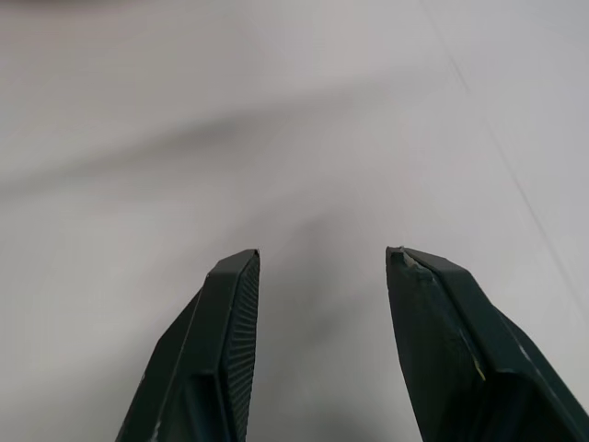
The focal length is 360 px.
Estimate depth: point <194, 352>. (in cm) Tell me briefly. Estimated at 6.1 centimetres.
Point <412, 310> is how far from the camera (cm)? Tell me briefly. Estimated at 7.9 centimetres.
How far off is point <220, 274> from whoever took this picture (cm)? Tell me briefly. Point <220, 274> sits about 7.5 centimetres away.
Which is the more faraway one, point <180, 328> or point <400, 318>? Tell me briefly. Point <400, 318> is further.
